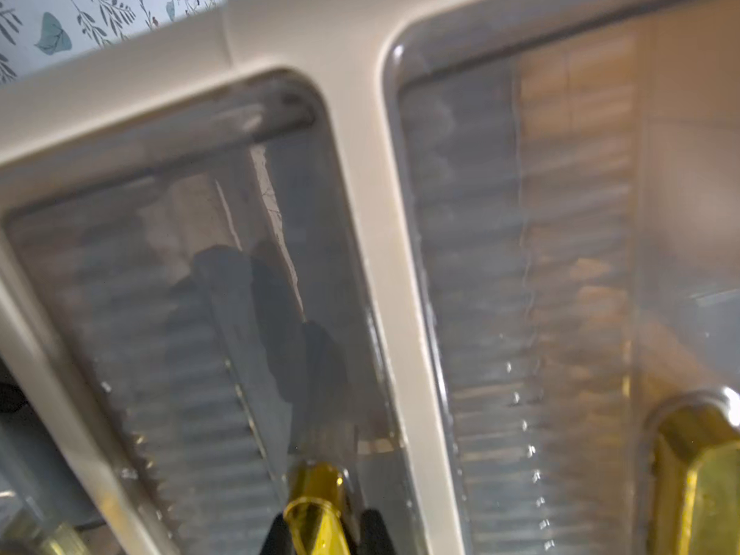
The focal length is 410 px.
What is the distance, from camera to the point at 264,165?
7.1 centimetres

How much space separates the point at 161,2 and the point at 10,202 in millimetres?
386

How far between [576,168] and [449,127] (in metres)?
0.021

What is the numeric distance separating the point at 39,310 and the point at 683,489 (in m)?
0.135

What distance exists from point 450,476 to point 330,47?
8.3 cm

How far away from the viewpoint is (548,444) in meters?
0.095

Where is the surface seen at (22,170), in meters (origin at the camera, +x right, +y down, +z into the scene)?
(-0.061, -0.017, 0.066)

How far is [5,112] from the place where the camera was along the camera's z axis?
0.208ft

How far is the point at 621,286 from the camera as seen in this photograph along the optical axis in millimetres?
79

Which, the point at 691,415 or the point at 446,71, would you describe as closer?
the point at 446,71

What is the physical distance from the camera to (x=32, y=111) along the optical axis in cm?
6.3

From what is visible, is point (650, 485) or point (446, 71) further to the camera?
point (650, 485)

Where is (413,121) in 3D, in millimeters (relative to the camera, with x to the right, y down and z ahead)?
(7, -23, 68)

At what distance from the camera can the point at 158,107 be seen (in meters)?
0.064

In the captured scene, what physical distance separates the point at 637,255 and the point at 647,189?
0.011 m

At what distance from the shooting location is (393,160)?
6.8 centimetres

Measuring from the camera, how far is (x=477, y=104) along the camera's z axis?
0.220 ft

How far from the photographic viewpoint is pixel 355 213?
0.231ft

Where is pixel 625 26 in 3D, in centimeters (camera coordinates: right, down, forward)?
(3.5, -3.3, 6.4)
